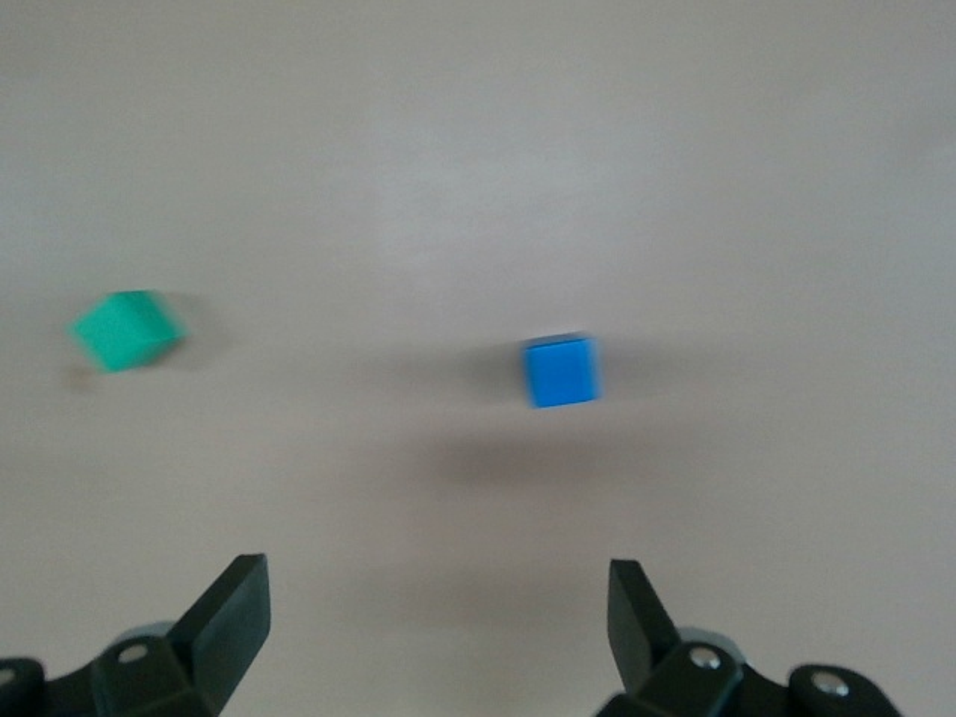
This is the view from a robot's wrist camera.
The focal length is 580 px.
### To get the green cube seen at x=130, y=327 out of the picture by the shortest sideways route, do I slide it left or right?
Left

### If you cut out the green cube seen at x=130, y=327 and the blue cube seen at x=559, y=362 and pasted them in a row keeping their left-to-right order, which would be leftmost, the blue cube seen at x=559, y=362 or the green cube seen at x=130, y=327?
The green cube

